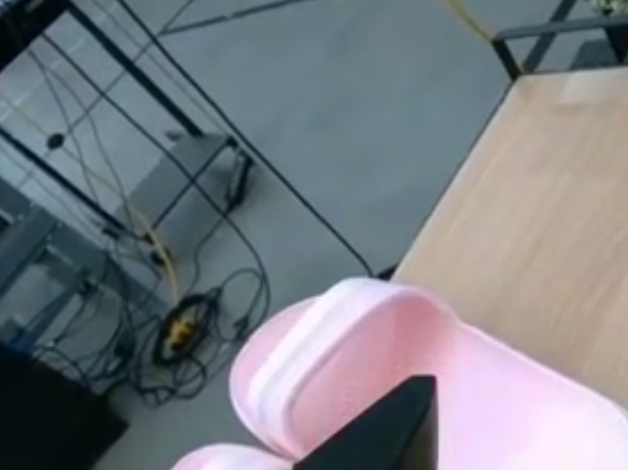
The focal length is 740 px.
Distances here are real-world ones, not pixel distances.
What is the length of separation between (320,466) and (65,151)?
3039 millimetres

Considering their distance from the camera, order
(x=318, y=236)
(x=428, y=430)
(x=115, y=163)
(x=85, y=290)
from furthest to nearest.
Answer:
(x=115, y=163)
(x=85, y=290)
(x=318, y=236)
(x=428, y=430)

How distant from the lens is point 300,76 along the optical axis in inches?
134.82

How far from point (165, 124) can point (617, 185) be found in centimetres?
332.5

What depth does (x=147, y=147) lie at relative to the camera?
3521 mm

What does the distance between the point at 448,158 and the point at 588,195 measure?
6.440 feet

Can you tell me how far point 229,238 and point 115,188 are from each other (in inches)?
23.81

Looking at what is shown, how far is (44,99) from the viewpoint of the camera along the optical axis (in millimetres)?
2934

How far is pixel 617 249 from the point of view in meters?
0.343

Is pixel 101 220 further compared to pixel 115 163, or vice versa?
pixel 115 163

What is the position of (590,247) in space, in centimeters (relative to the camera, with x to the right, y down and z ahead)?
(13.9, 0.6, 35.5)

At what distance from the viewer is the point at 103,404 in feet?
7.963

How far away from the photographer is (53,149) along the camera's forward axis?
2895mm

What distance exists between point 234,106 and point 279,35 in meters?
0.523

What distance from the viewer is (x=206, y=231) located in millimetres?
2979

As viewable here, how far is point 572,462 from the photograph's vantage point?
25.1cm

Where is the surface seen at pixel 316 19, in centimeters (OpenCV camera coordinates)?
(3.0, -105.3, 374.5)

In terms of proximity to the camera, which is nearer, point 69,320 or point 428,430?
point 428,430

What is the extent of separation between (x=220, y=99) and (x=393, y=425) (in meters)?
3.792

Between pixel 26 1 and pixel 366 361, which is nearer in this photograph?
pixel 366 361

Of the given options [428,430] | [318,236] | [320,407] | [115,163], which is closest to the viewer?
[428,430]

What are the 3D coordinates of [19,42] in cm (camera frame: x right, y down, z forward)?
(-92.7, -62.1, 267.6)

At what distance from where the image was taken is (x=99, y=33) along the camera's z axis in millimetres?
2934
